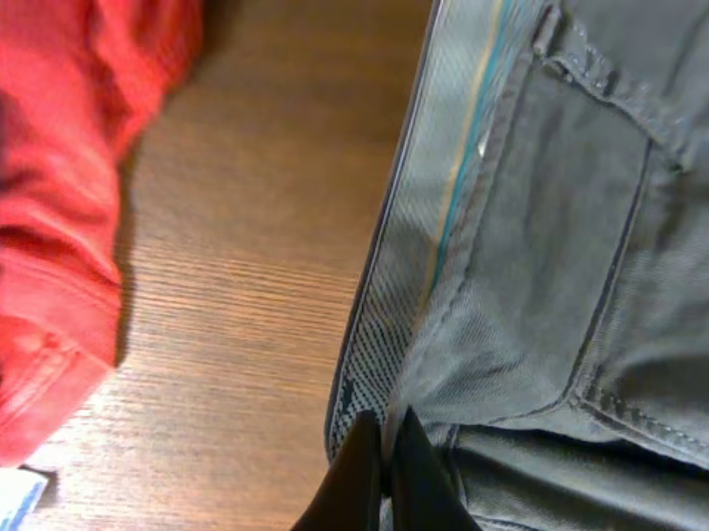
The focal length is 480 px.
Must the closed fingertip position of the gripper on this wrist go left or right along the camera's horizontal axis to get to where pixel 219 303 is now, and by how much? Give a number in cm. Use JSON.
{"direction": "left", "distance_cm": 5.6}

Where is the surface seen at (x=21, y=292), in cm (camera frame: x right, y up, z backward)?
(-10.6, -0.9, -16.0)

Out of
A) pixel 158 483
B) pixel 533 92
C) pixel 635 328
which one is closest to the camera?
pixel 533 92

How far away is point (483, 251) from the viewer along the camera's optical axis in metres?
0.166

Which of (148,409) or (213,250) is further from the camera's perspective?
(148,409)

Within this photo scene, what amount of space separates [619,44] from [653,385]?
0.130m

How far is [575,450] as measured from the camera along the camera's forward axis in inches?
7.59

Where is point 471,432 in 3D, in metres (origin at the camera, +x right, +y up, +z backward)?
(0.048, -0.068, -0.191)

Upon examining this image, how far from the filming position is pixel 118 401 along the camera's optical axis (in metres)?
0.194

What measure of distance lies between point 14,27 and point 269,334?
0.382ft

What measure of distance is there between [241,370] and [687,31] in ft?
0.640

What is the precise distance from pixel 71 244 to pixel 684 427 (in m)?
0.238

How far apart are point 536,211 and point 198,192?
11.7cm

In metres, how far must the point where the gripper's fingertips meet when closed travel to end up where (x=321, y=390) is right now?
0.098

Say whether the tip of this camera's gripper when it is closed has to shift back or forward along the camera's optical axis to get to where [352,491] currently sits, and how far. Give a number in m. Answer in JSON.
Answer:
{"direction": "back", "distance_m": 0.032}

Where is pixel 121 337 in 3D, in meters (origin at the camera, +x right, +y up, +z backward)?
(-0.086, -0.027, -0.184)

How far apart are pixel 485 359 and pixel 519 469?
2.15 inches

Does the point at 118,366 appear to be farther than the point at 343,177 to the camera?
Yes

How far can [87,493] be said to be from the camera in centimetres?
20.8

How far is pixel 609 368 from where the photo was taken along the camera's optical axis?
182 millimetres

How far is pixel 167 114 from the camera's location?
0.159 meters

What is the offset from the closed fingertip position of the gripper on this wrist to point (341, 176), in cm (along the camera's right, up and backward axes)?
(-1.1, 6.4, -6.8)

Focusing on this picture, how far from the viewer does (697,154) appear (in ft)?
0.528

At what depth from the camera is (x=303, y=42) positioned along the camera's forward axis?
151mm

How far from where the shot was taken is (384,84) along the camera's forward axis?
153 millimetres

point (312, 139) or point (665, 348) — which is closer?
point (312, 139)

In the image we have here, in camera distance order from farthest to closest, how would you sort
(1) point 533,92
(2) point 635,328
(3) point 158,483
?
(3) point 158,483
(2) point 635,328
(1) point 533,92
